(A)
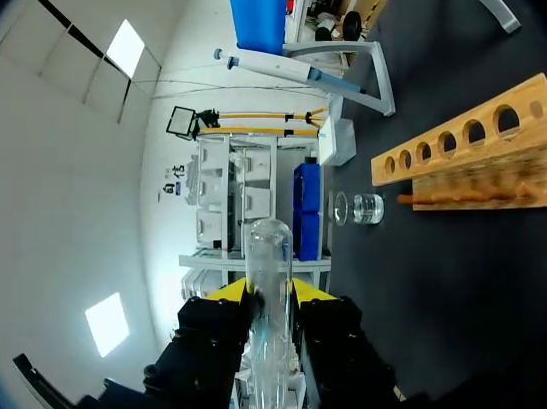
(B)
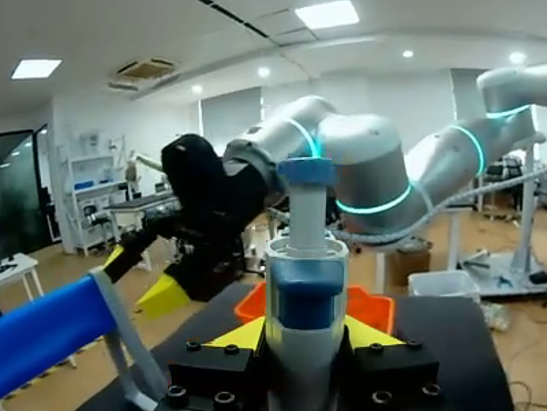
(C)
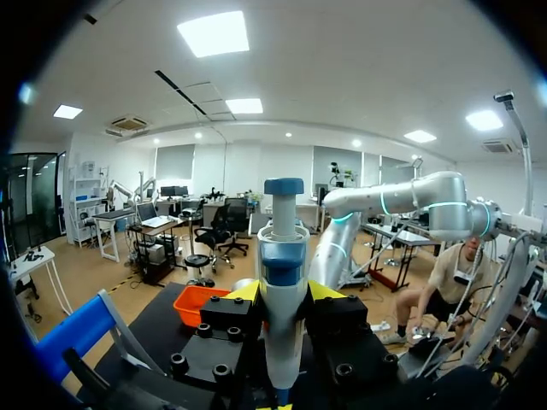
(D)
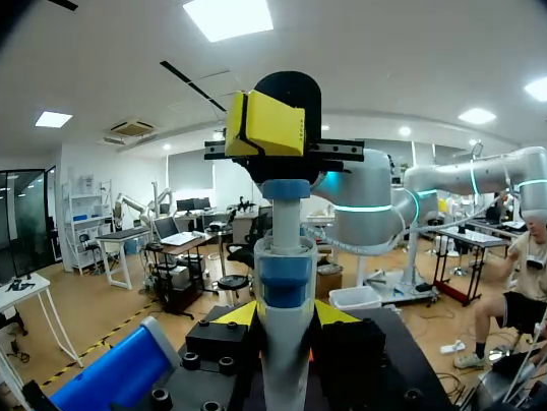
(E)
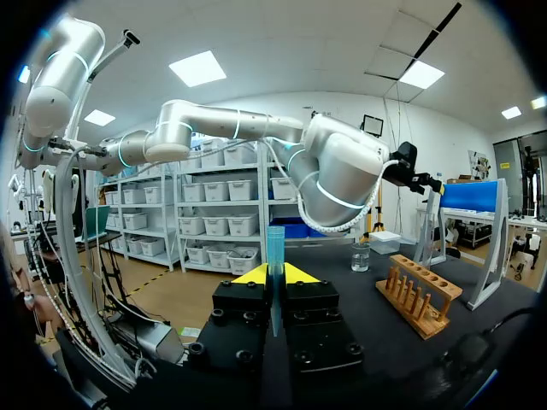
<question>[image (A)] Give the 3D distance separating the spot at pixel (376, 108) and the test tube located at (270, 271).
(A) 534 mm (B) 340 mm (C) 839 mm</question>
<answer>(B) 340 mm</answer>
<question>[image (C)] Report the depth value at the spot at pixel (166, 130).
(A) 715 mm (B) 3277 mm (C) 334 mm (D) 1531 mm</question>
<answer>(B) 3277 mm</answer>
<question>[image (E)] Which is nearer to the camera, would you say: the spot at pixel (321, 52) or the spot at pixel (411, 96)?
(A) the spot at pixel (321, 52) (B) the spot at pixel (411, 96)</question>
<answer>(A) the spot at pixel (321, 52)</answer>
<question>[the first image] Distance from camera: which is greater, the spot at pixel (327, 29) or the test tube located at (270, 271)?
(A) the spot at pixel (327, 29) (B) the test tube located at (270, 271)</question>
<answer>(A) the spot at pixel (327, 29)</answer>
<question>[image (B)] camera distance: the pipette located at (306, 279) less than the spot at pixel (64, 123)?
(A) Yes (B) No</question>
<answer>(A) Yes</answer>
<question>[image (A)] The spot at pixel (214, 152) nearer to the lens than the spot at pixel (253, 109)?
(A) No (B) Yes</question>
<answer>(B) Yes</answer>
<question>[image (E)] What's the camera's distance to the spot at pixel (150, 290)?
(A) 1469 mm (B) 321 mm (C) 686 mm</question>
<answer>(A) 1469 mm</answer>
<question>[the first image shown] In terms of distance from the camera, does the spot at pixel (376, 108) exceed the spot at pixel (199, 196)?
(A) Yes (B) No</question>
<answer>(B) No</answer>
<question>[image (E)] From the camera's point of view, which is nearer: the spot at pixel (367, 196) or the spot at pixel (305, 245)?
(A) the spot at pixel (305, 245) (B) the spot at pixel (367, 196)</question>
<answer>(B) the spot at pixel (367, 196)</answer>
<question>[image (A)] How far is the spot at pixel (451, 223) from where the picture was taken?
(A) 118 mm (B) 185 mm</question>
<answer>(B) 185 mm</answer>
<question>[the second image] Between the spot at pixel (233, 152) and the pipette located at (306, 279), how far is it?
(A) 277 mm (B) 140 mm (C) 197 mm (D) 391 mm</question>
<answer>(A) 277 mm</answer>
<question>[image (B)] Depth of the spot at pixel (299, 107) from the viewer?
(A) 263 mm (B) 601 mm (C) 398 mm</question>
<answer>(C) 398 mm</answer>
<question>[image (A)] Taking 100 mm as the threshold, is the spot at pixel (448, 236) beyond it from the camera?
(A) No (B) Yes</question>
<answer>(B) Yes</answer>
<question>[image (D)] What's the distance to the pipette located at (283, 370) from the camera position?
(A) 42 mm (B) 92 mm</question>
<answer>(B) 92 mm</answer>
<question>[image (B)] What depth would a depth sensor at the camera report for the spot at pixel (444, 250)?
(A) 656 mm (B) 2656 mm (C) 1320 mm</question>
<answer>(B) 2656 mm</answer>
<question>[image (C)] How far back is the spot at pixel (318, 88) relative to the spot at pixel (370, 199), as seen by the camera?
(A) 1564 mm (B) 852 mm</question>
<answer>(A) 1564 mm</answer>
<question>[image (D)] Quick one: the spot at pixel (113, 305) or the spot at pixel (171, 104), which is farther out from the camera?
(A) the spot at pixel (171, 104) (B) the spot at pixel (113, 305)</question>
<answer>(A) the spot at pixel (171, 104)</answer>
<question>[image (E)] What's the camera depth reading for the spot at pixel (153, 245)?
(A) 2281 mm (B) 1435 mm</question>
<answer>(A) 2281 mm</answer>
